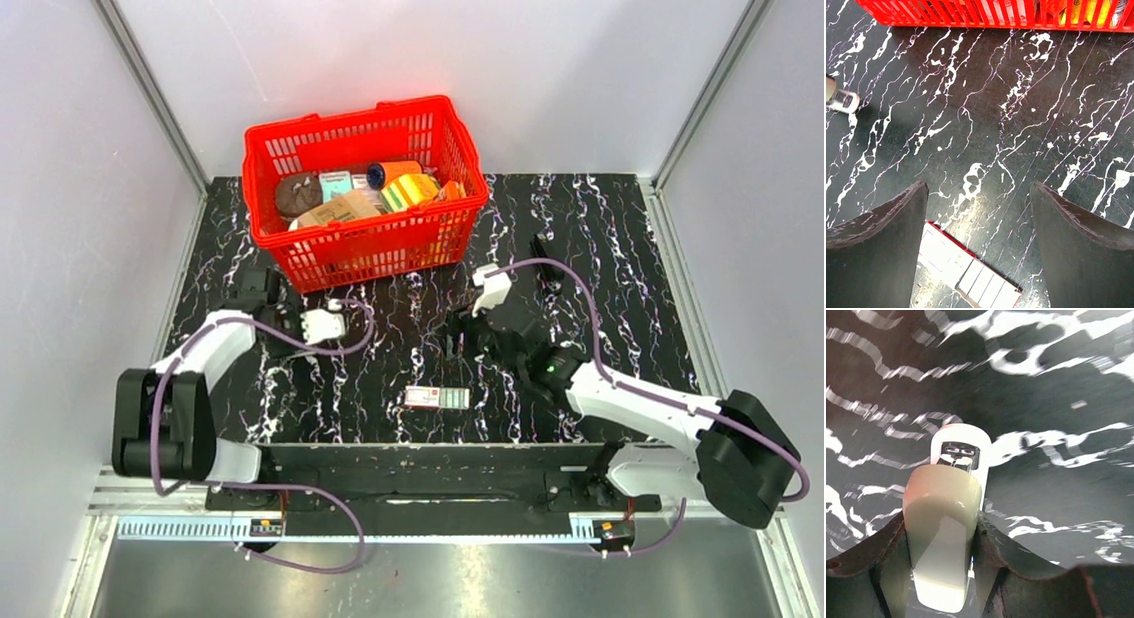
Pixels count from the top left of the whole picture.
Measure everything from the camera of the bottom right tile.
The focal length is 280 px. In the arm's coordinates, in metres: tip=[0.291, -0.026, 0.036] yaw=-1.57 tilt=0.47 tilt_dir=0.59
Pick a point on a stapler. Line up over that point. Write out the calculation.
Stapler: at (944, 500)
Spot straight below the gripper: (942, 516)
Offset right in the picture ≈ 0.013 m
Offset up in the picture ≈ 0.036 m
Picture right, in the arm's axes = (cos(yaw), sin(yaw)) = (cos(-1.57), sin(-1.57)) = (0.001, -1.000)
Picture up, in the arm's axes = (-sin(yaw), cos(yaw)) = (1.000, 0.001)
Move = offset right × picture right + offset up × picture up = 0.013 × (0.001, -1.000) + 0.036 × (1.000, 0.001) = (0.036, -0.013) m
Goal = tip + move = (0.291, -0.026) + (0.036, -0.013) = (0.327, -0.039) m
Distance to move = √(0.036² + (-0.013)²) = 0.038 m
Lined up before the move (within 0.02 m)? 0.038 ≥ 0.02, so no
